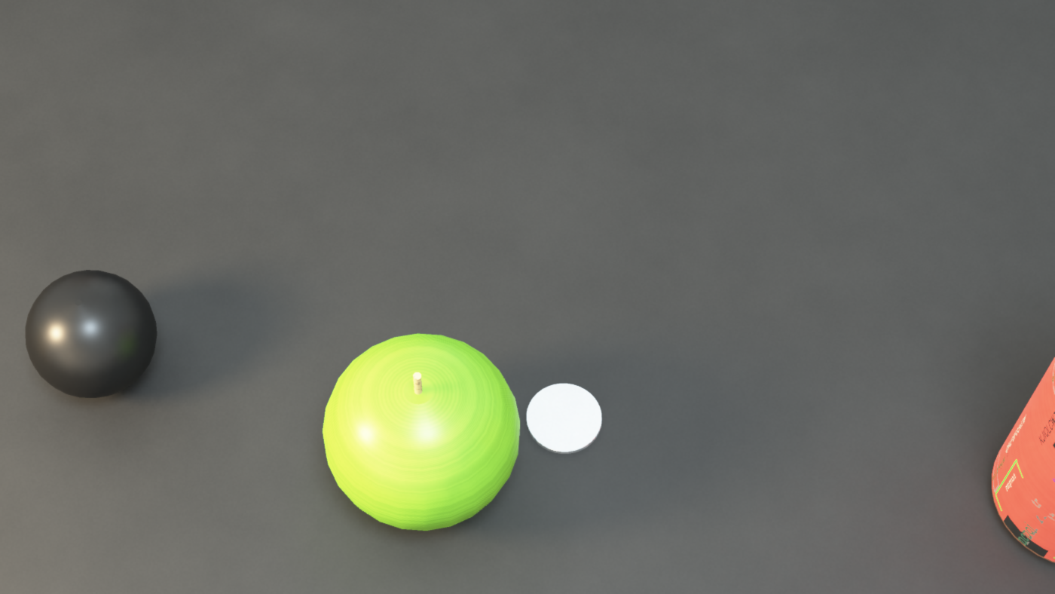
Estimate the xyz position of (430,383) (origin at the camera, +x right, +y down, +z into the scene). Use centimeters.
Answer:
(-3.0, 2.6, 54.5)

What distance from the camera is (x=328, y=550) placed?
1.900 ft

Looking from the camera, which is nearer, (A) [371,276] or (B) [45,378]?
(B) [45,378]

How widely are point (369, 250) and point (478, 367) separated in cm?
9.8

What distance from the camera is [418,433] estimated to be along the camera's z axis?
0.54 meters

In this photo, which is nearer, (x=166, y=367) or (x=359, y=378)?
(x=359, y=378)

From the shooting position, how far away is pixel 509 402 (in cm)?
55.9

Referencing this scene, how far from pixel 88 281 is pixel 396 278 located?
10.9 cm

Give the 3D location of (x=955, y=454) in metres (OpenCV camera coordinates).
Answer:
(0.145, 0.053, 0.599)

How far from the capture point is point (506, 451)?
55.4cm

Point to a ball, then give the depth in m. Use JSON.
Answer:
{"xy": [90, 334], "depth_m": 0.572}

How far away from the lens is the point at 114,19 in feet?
2.25

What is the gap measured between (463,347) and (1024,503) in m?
0.18

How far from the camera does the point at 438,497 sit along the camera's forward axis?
1.786ft

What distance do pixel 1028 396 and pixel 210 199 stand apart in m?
0.30

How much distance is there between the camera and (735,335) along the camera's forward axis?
24.43 inches

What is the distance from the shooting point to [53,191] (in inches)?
25.42

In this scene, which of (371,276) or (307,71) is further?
(307,71)
